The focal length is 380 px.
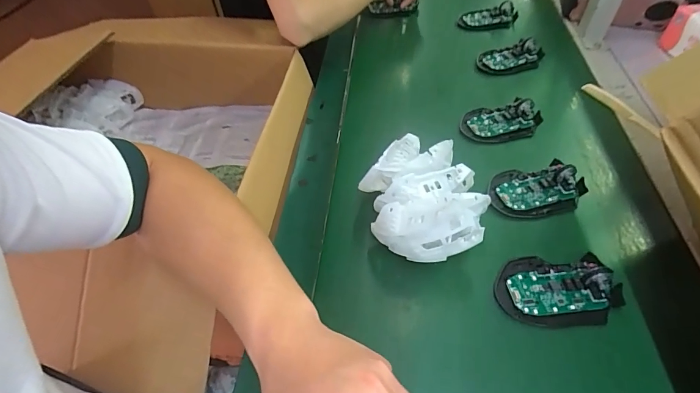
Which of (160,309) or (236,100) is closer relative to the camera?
(160,309)

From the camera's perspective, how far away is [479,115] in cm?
55.7

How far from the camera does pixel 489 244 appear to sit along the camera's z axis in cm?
42.6

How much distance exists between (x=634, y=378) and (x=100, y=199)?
18.98 inches

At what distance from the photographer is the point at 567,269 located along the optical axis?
0.39 m

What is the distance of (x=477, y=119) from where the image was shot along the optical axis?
0.55 m

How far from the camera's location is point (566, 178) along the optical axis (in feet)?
1.49

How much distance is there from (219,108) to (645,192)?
0.74 m

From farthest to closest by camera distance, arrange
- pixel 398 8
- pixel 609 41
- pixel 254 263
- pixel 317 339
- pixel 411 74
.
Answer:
pixel 411 74, pixel 398 8, pixel 609 41, pixel 254 263, pixel 317 339

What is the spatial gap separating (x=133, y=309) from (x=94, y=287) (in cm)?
4.4

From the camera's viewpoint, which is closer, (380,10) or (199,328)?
(199,328)

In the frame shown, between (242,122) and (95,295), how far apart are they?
0.39 meters

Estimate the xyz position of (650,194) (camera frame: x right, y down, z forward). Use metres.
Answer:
(0.467, -0.003, 0.589)

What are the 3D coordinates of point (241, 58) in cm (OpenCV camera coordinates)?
(-18.3, -23.3, 64.1)

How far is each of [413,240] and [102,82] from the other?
65.9 centimetres

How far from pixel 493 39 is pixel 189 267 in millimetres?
700

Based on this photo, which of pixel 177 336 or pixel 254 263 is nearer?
pixel 254 263

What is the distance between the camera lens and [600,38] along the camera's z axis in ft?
2.18

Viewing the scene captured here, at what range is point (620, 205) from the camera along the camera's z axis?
25.11 inches

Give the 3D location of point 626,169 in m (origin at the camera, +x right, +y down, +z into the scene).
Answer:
(0.440, -0.042, 0.603)

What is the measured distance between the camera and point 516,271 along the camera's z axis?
0.39 m

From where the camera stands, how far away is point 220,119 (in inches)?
27.39

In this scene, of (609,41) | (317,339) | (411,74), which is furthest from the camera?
(411,74)
